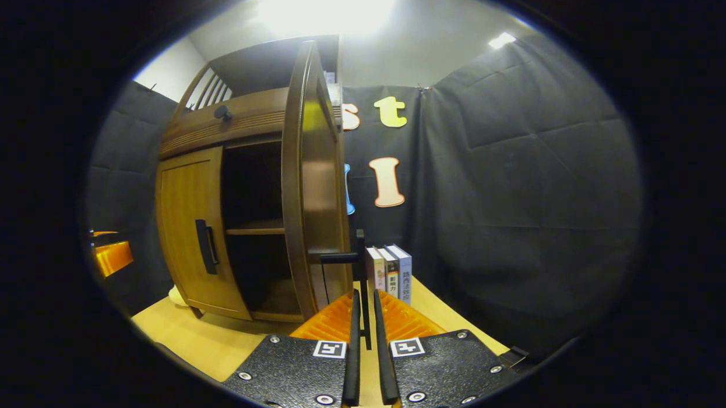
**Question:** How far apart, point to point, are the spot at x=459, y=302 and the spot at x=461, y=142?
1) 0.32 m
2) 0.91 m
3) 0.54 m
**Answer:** 2

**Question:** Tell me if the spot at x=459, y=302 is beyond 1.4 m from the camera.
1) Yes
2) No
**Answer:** 2

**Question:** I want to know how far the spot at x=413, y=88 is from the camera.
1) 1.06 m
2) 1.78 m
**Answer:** 1

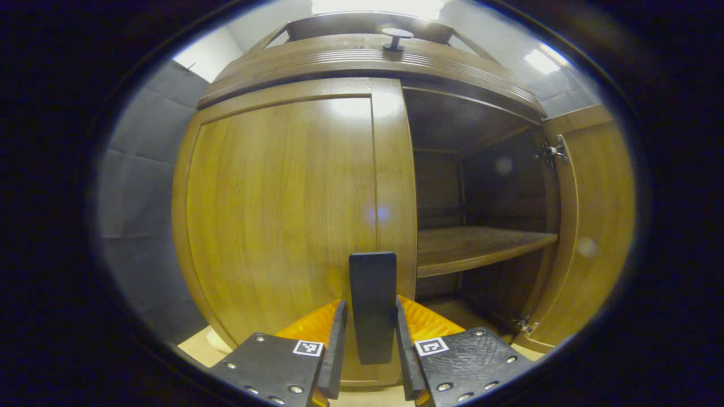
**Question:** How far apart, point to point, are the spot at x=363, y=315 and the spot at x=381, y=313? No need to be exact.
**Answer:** 0.01 m

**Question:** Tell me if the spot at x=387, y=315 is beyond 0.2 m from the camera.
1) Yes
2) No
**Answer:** 2

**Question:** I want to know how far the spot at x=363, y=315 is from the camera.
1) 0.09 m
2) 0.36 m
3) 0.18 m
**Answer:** 1

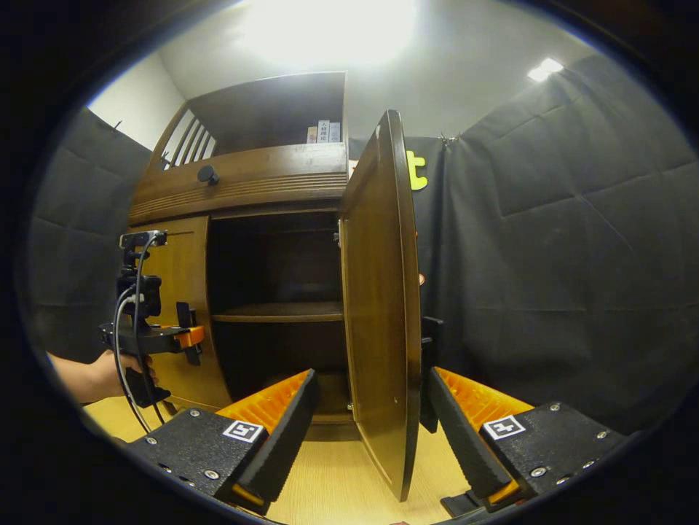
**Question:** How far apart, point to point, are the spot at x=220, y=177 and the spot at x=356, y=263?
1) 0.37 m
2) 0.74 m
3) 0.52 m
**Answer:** 1

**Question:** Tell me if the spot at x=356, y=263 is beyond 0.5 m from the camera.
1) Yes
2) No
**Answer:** 2

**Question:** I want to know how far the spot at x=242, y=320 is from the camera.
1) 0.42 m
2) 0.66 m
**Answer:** 1

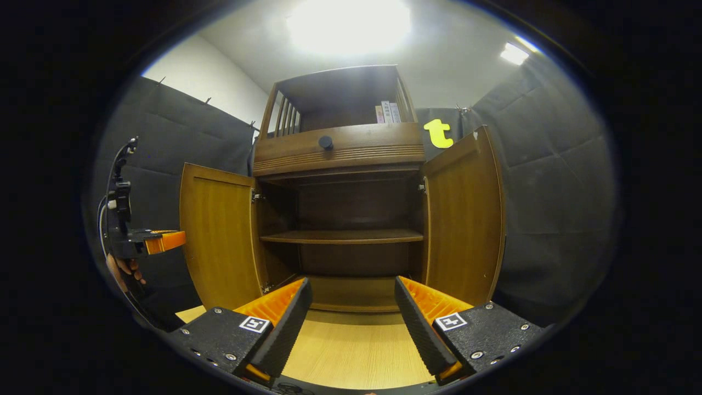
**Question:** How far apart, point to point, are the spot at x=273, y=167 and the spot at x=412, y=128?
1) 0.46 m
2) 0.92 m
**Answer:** 1

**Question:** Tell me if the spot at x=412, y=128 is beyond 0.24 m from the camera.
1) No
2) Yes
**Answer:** 2

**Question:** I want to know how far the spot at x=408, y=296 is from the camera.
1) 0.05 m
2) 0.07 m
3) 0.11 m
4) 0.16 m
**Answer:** 3

